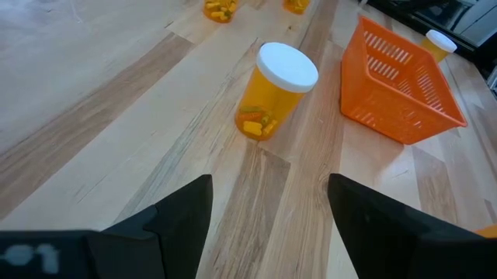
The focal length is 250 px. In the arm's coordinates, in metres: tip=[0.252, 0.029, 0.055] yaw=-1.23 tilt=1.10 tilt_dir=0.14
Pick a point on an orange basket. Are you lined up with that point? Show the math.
Orange basket: at (397, 98)
Where the gripper would land if lowered vertically: (228, 237)
Error right in the picture ≈ 0.140 m
Error up in the picture ≈ 0.128 m
Picture right, in the arm's axes = (cos(yaw), sin(yaw)) = (cos(-1.23), sin(-1.23)) = (0.334, -0.942)
Picture up, in the arm's axes = (-sin(yaw), cos(yaw)) = (0.942, 0.334)
Move = error right · picture right + error up · picture up = 0.140 · (0.334, -0.942) + 0.128 · (0.942, 0.334) = (0.167, -0.089) m
New position = tip + move = (0.252, 0.029) + (0.167, -0.089) = (0.419, -0.060) m
Distance to move = √(0.167² + (-0.089)²) = 0.189 m
Lined up (within 0.02 m)? 0.189 ≥ 0.02, so no
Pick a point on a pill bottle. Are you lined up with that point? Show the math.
Pill bottle: at (283, 78)
Where the gripper would land if lowered vertically: (228, 237)
Error right in the picture ≈ 0.011 m
Error up in the picture ≈ 0.078 m
Picture right, in the arm's axes = (cos(yaw), sin(yaw)) = (cos(-1.23), sin(-1.23)) = (0.334, -0.942)
Picture up, in the arm's axes = (-sin(yaw), cos(yaw)) = (0.942, 0.334)
Move = error right · picture right + error up · picture up = 0.011 · (0.334, -0.942) + 0.078 · (0.942, 0.334) = (0.077, 0.016) m
New position = tip + move = (0.252, 0.029) + (0.077, 0.016) = (0.329, 0.045) m
Distance to move = √(0.077² + 0.016²) = 0.079 m
Lined up (within 0.02 m)? 0.079 ≥ 0.02, so no
